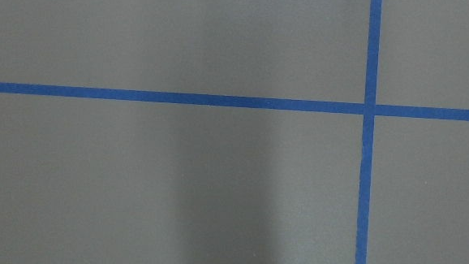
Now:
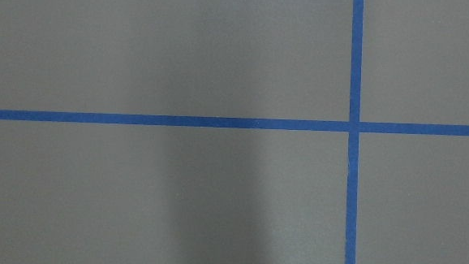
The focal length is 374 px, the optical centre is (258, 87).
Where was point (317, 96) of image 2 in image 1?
[331, 76]
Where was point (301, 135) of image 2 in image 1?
[313, 116]
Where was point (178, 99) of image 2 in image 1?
[185, 76]
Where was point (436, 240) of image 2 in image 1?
[454, 232]
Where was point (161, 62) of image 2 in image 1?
[167, 36]
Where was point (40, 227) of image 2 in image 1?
[41, 205]
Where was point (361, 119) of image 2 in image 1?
[377, 102]
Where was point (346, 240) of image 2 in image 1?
[358, 228]
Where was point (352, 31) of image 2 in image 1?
[370, 7]
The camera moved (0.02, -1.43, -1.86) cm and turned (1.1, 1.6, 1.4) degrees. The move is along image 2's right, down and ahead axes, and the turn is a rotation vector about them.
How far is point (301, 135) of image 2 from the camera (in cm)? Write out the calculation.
Match in image 1: (313, 116)
Lens distortion: small
Without the rotation = (313, 116) rotated by (-1.1, -1.6, -1.4) degrees = (303, 122)
Parallax in y = 122 − 135 = -13 px
Pixels from centre = 122 − 87 = 35 px
Depth = (focal length × move down − pixels from centre × move ahead) / parallax = (374 × (-1.43) − 35 × (-1.86)) / (-13) = (-534.82 − (-65.1)) / (-13) = -469.72 / (-13) = 36.1 cm
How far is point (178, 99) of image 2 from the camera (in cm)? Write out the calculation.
Match in image 1: (185, 76)
Lens distortion: small
Without the rotation = (185, 76) rotated by (-1.1, -1.6, -1.4) degrees = (174, 85)
Parallax in y = 85 − 99 = -14 px
Pixels from centre = 85 − 87 = -2 px
Depth = (focal length × move down − pixels from centre × move ahead) / parallax = (374 × (-1.43) − (-2) × (-1.86)) / (-14) = (-534.82 − 3.72) / (-14) = -538.54 / (-14) = 38.5 cm
